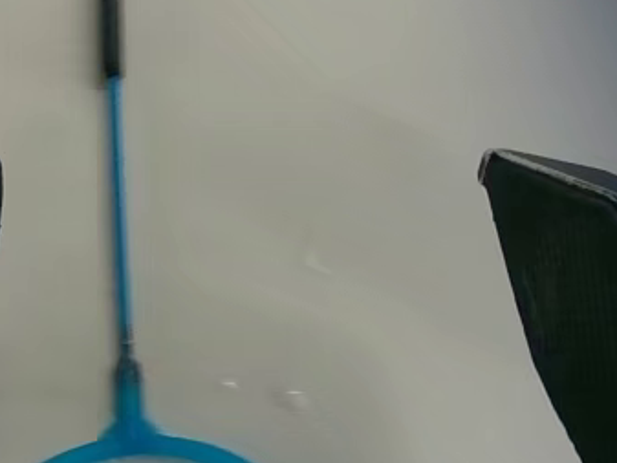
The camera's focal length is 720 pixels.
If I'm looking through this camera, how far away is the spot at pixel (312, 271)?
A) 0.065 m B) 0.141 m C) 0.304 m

B

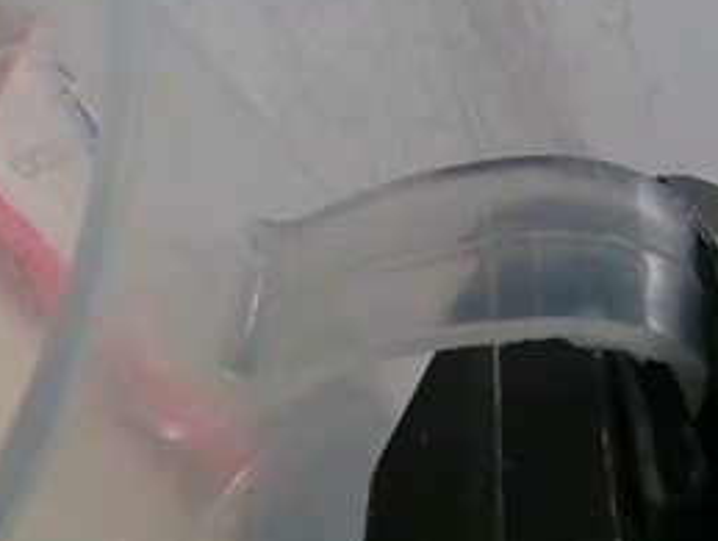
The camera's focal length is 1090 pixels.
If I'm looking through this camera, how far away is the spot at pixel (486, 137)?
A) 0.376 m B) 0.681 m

B

